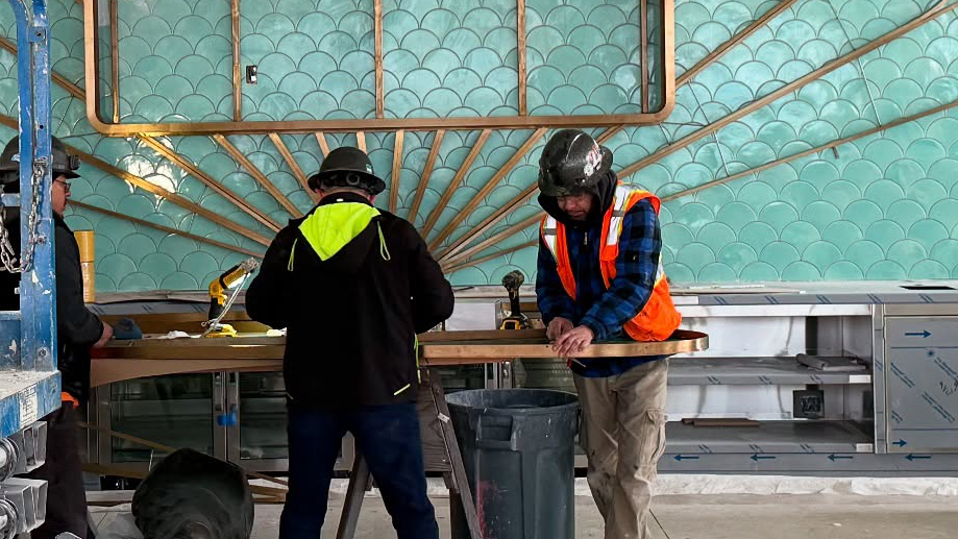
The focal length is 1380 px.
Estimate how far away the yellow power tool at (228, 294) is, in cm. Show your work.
Edges: (248, 258), (223, 334)
True size across the view ≈ 27.8 cm
Size in pixels = √((248 − 223)² + (334 − 258)²) = 80 px
Distance from the camera = focal length × true size ÷ size in pixels = 1380 × 27.8 ÷ 80 = 479.6 cm
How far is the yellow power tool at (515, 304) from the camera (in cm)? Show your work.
Edges: (515, 270), (516, 330)
True size across the view ≈ 21.3 cm
Size in pixels = √((516 − 515)² + (330 − 270)²) = 60 px
Distance from the camera = focal length × true size ÷ size in pixels = 1380 × 21.3 ÷ 60 = 489.9 cm
